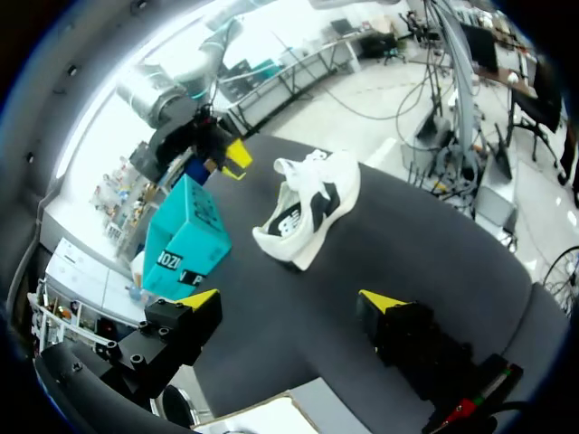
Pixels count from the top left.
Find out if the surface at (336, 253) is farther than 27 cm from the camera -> Yes
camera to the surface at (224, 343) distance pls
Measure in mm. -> About 364 mm.
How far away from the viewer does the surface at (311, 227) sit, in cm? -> Its depth is about 33.0 cm.
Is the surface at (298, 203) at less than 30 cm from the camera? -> No
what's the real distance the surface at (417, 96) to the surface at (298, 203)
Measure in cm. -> Roughly 244.1 cm.
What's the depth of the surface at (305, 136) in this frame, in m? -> 2.199 m.
